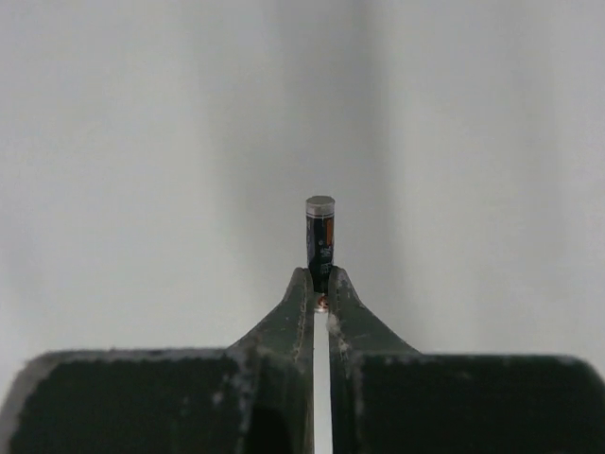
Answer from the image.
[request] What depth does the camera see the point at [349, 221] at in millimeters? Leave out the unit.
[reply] 259
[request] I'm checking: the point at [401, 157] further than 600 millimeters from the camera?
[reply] no
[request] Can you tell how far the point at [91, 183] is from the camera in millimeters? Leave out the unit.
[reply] 326
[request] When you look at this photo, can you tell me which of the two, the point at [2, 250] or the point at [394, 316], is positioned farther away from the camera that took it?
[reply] point at [2, 250]
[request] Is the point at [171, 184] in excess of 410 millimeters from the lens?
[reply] no
